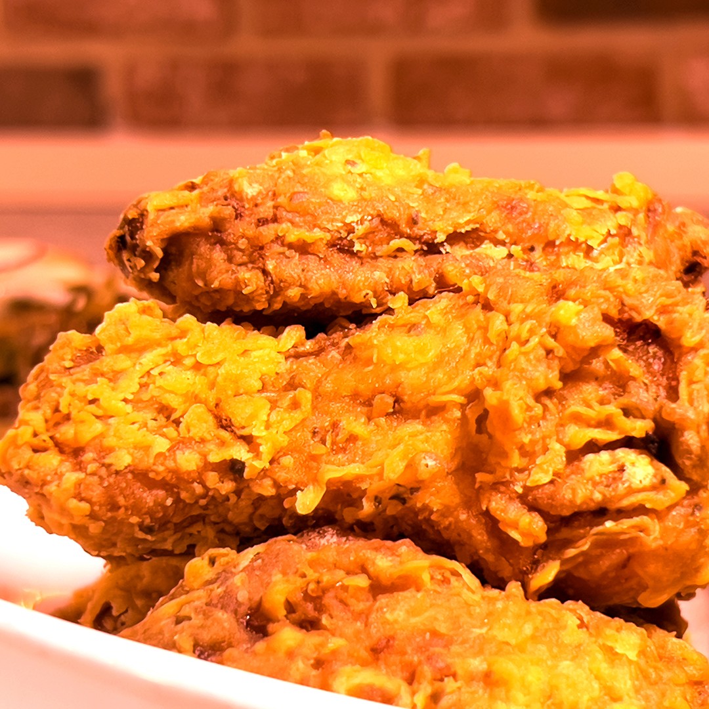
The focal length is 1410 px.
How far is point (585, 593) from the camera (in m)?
0.390
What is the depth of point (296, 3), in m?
1.065
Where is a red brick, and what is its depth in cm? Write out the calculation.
Location: (523, 90)
Opposite edges: (393, 90), (655, 90)
Apparent size = 655 - 393 = 262 px
Actual size ≈ 19.5 cm
Distance from the camera = focal length * actual size / apparent size = 1410 * 19.5 / 262 = 104.9 cm
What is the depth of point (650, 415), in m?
0.378
